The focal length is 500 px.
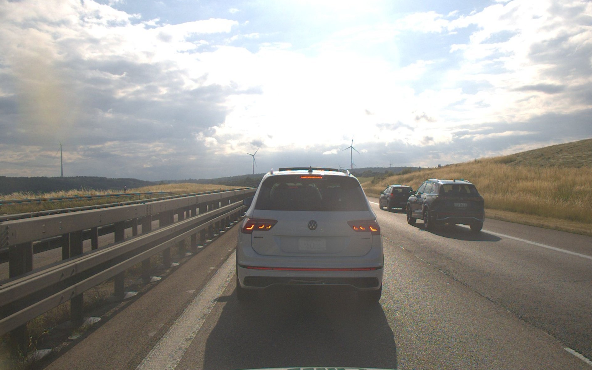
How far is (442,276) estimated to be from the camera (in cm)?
830

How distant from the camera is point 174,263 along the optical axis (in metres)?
9.80

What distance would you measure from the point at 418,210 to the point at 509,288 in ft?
28.5

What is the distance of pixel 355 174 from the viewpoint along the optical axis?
18.3 ft

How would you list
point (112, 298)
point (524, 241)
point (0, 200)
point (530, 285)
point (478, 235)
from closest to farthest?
1. point (112, 298)
2. point (530, 285)
3. point (524, 241)
4. point (478, 235)
5. point (0, 200)

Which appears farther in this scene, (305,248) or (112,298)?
(112,298)

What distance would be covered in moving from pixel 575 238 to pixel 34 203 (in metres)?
29.4

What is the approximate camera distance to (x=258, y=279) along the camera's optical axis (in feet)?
18.1

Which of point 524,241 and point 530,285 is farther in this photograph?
point 524,241

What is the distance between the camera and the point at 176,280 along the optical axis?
316 inches

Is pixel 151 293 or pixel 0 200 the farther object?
pixel 0 200

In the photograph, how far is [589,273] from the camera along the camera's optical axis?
8690mm

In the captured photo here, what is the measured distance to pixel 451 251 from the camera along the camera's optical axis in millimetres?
11284

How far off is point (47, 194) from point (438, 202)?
2780cm

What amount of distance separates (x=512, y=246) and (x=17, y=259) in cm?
1132

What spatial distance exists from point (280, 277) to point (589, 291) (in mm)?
4719

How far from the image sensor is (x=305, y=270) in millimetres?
5460

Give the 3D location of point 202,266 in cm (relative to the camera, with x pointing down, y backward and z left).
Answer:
(143, -923, 172)

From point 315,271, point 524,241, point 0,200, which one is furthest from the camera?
point 0,200

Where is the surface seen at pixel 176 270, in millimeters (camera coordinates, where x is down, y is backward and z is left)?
(1478, -9113, 2165)

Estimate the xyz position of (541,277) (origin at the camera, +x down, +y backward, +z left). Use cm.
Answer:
(145, -821, -403)

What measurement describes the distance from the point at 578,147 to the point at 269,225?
83.4m

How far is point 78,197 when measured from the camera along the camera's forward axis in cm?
3760
